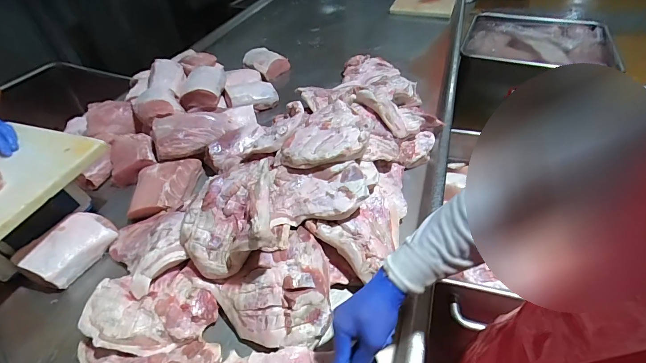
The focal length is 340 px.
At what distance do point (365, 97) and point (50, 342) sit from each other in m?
0.815

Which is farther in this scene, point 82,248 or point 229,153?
point 229,153

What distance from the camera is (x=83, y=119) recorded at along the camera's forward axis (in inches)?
40.56

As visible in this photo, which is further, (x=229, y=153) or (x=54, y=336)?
(x=229, y=153)

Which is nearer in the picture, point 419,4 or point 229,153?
point 229,153

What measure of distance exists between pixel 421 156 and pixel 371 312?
514 mm

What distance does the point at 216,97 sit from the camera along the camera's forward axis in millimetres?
1054

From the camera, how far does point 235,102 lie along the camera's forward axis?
1068mm

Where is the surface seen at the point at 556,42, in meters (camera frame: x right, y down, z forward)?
(1.265, -0.754, 1.838)

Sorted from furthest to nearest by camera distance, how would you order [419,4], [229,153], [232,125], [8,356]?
[419,4]
[232,125]
[229,153]
[8,356]

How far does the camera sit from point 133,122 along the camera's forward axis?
1032 mm

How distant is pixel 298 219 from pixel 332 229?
0.225ft

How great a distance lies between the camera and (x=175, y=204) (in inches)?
29.80

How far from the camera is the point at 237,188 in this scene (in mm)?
631

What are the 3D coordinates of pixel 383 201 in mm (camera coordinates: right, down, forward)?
(127, 42, 709)

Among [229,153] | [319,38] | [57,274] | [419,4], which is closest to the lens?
[57,274]

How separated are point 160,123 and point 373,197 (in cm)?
58.4

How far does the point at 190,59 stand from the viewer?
1.194 meters

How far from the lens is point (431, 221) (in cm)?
46.0

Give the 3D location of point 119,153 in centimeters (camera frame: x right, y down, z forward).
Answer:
(-55.8, -7.6, 93.0)

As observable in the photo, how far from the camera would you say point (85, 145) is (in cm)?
73.7

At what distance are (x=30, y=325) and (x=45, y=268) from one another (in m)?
0.104

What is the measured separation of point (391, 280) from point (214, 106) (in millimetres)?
833
